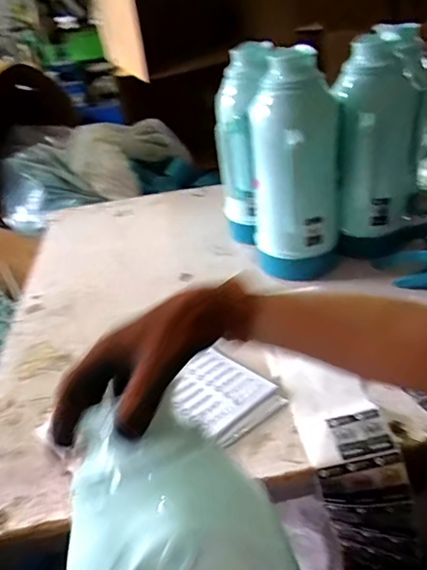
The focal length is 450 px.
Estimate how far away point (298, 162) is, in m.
0.76
